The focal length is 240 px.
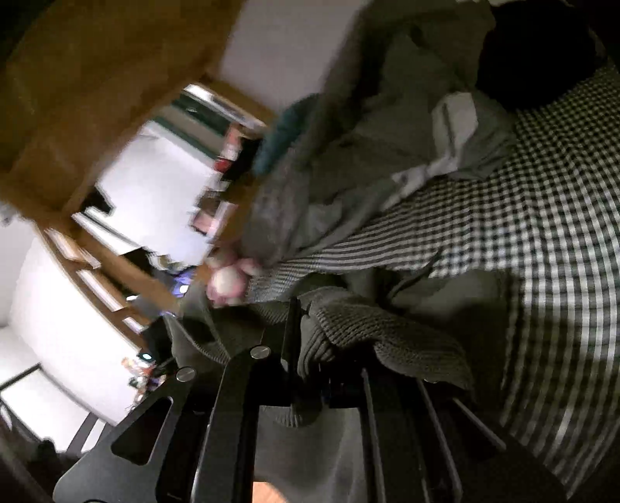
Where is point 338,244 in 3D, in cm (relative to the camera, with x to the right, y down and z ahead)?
(5.9, -1.5, 48.3)

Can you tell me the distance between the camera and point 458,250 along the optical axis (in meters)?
0.215

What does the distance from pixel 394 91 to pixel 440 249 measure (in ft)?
0.781

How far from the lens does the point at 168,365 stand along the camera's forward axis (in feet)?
1.189

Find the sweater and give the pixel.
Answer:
(388, 333)

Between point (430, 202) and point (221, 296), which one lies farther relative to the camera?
point (221, 296)

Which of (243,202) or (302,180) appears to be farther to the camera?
(243,202)

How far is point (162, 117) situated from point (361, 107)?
252.2 cm

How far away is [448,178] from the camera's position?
0.290m

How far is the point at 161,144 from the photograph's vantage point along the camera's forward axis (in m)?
2.031

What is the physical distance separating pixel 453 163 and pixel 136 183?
2706mm

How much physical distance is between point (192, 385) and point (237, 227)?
99.7 cm

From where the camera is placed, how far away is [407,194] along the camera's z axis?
0.352 m

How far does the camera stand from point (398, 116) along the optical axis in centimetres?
28.0

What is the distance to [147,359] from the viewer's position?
35.1 cm

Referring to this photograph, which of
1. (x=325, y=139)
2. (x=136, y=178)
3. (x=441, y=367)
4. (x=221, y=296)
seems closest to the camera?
(x=441, y=367)

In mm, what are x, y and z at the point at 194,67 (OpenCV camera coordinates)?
(-621, -997, 877)

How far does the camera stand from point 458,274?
0.655 feet
